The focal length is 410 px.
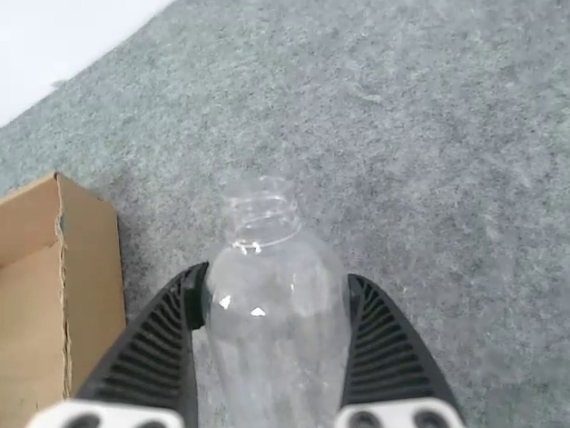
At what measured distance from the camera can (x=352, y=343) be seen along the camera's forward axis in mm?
99

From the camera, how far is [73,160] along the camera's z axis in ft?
1.128

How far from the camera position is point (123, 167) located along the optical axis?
31.8 centimetres

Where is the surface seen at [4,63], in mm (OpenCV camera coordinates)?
(-236, -127, 350)

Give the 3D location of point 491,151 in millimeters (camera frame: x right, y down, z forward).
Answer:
(111, -34, 219)

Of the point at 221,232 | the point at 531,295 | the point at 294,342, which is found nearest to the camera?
the point at 294,342

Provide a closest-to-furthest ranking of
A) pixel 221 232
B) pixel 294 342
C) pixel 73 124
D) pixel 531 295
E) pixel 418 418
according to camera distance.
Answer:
pixel 418 418, pixel 294 342, pixel 531 295, pixel 221 232, pixel 73 124

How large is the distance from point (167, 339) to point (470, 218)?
0.166 metres

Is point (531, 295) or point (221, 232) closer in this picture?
point (531, 295)

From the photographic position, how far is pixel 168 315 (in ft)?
0.356

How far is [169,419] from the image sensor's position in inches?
3.06

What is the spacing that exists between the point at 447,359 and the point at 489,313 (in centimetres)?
2.9

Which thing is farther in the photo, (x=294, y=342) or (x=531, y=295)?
(x=531, y=295)

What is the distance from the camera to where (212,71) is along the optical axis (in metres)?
0.330

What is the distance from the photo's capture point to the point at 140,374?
8.8 cm

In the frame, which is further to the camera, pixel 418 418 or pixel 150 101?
pixel 150 101

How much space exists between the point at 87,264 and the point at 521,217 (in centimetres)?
23.2

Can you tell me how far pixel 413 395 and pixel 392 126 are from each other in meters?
0.192

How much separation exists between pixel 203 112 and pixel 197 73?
0.148 ft

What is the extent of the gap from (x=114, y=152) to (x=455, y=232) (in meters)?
0.260

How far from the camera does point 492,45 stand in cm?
24.7

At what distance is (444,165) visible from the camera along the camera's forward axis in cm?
22.5

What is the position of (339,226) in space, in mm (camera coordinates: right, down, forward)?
(31, 7, 232)
